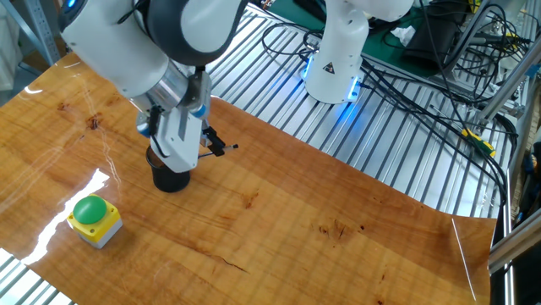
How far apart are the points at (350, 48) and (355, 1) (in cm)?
13.4
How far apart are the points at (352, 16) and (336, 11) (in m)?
0.045
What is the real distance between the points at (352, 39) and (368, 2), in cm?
12.5
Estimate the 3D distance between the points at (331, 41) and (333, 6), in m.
0.090
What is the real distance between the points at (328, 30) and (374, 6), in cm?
16.1
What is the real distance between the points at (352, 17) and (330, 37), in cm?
7.3
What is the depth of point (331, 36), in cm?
97.6
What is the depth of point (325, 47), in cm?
101.3
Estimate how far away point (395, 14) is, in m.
0.843
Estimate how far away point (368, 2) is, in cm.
84.2
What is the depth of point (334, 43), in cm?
98.3
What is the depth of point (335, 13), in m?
0.938
